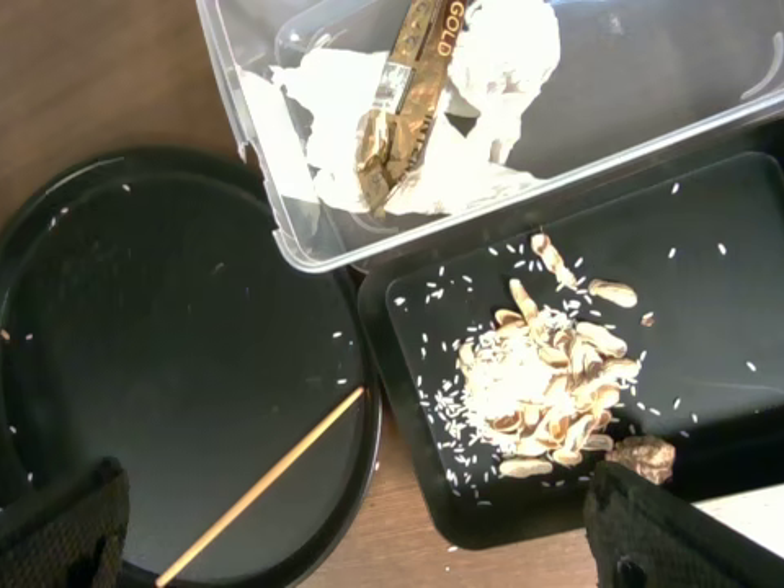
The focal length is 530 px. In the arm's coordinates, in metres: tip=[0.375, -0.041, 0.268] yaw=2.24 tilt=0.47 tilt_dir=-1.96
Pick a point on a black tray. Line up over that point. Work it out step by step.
Black tray: at (783, 327)
Spot straight below the gripper: (455, 336)
Error right in the picture ~ 0.190 m
Error up in the picture ~ 0.011 m
Picture right, in the arm's axes = (cos(yaw), sin(yaw)) = (cos(2.24), sin(2.24)) = (-0.620, 0.784)
Picture up, in the arm's axes = (-sin(yaw), cos(yaw)) = (-0.784, -0.620)
Move = error right * picture right + error up * picture up = 0.190 * (-0.620, 0.784) + 0.011 * (-0.784, -0.620) = (-0.126, 0.142) m
Goal = tip + move = (0.375, -0.041) + (-0.126, 0.142) = (0.249, 0.101) m
Distance to move = sqrt((-0.126)**2 + 0.142**2) = 0.190 m
Already lined up (within 0.02 m)? 0.190 >= 0.02, so no
